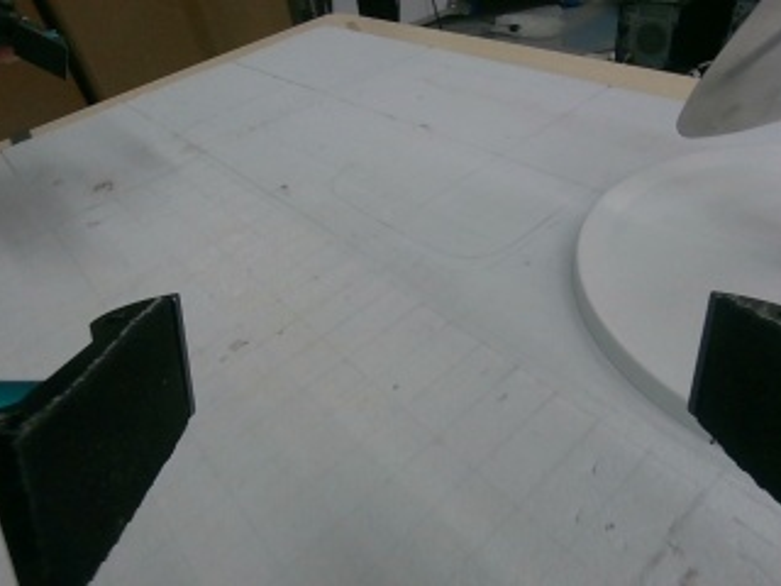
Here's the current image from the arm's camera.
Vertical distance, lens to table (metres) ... 0.179
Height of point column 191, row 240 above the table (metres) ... 0.000
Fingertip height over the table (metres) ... 0.099
